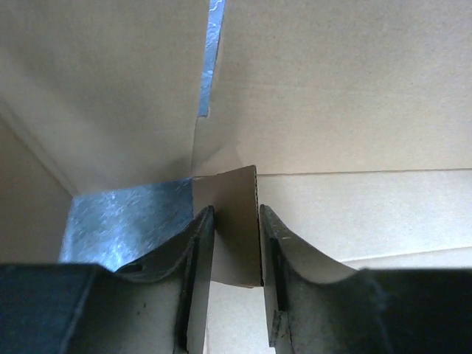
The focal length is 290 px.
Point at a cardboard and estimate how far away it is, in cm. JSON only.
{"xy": [230, 191], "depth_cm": 13.7}
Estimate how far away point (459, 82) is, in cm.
13.1
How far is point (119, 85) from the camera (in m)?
0.102
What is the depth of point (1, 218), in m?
0.109
